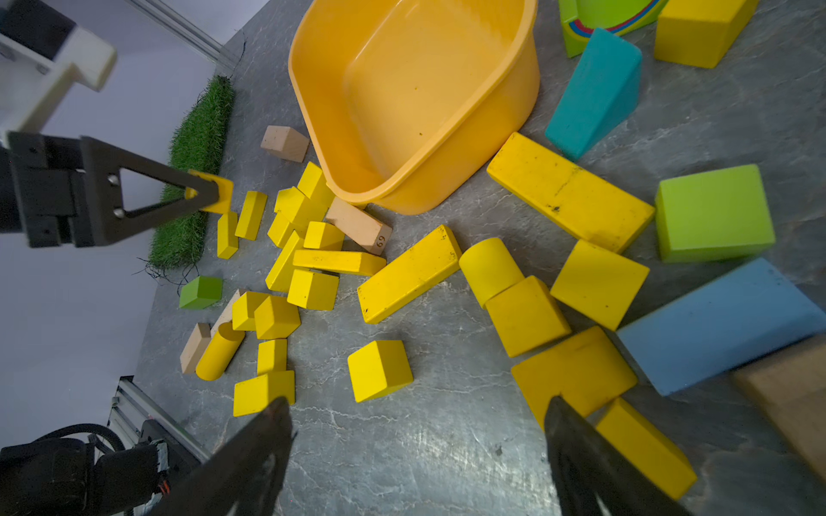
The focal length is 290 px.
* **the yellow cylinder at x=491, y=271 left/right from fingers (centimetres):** right: 4
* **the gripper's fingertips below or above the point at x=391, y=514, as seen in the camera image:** above
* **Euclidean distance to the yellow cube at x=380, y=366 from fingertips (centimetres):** 10
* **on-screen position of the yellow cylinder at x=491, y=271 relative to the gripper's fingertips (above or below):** above
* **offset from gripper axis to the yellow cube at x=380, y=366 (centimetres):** left: 2 and down: 6
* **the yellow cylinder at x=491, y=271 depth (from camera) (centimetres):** 16
